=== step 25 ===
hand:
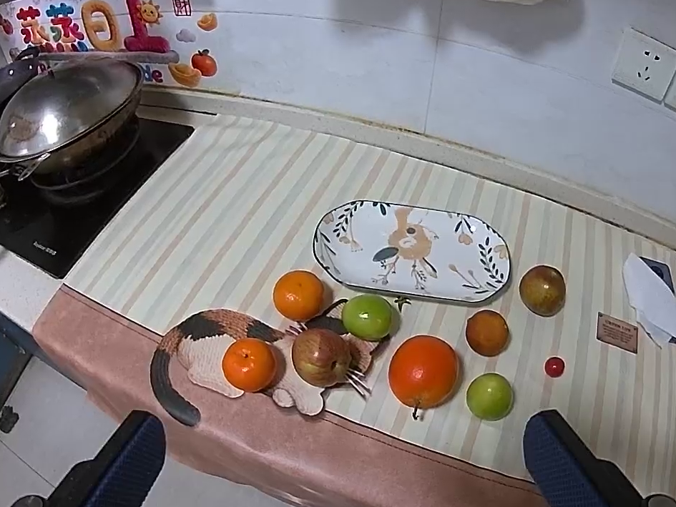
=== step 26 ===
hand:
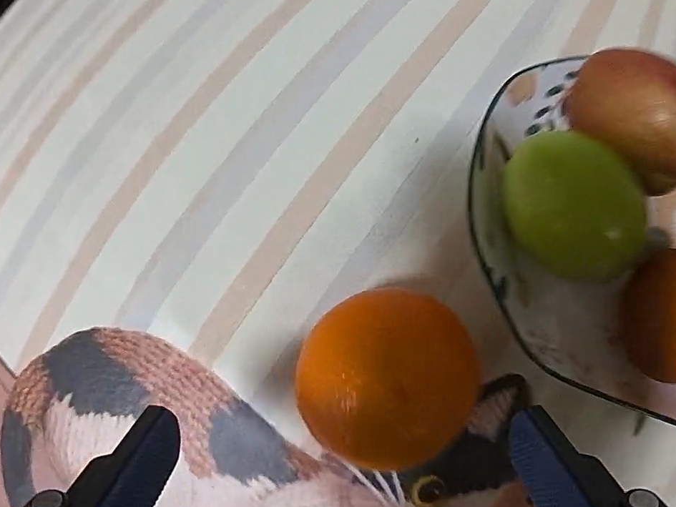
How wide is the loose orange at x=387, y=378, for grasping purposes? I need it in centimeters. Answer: 6.2 centimetres
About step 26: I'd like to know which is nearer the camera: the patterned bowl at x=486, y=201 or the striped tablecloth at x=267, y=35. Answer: the patterned bowl
